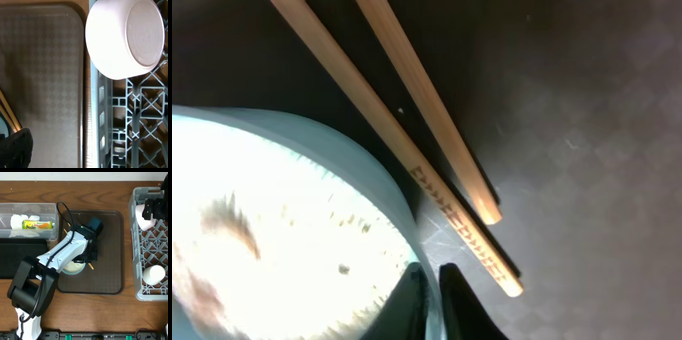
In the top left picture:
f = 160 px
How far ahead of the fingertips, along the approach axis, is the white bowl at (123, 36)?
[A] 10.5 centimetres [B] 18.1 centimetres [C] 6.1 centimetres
A

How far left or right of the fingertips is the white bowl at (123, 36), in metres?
0.016 metres right

